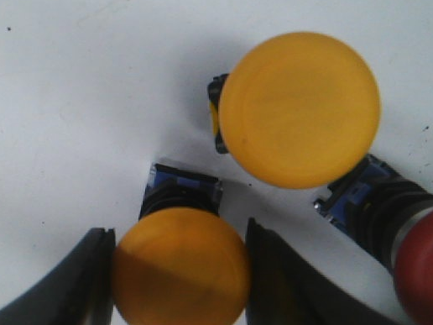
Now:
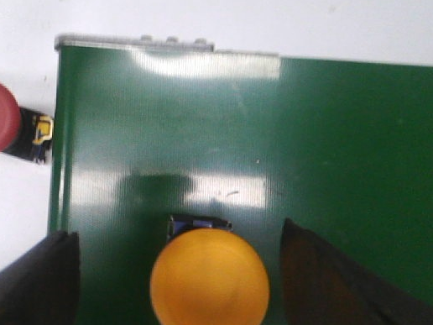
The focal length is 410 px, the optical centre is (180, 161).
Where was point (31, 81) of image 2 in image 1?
[411, 124]
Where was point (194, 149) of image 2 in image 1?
out of view
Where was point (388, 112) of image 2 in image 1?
out of view
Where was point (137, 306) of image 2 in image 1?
out of view
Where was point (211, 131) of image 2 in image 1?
out of view
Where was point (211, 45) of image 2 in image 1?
out of view
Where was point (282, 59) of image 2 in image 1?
out of view
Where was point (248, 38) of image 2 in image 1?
out of view
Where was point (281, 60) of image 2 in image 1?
out of view
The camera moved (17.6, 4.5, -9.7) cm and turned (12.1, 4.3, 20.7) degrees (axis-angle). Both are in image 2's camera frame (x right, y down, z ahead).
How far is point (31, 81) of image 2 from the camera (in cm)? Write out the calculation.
Same point in image 1: (411, 124)
Lens distortion: small
Without the rotation = (411, 124) rotated by (-12.1, -4.3, -20.7) degrees = (358, 139)
Shift in x = 358 − 31 = 327 px
Pixels from centre = 358 − 180 = 178 px
Depth = (focal length × move right − pixels from centre × move ahead) / shift = (410 × 17.6 − 178 × (-9.7)) / 327 = (7216 − (-1726.6)) / 327 = 8942.6 / 327 = 27.3 cm
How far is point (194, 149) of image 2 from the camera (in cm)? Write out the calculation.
Same point in image 1: out of view, so can't triangulate
Estimated depth ≈ 20.8 cm
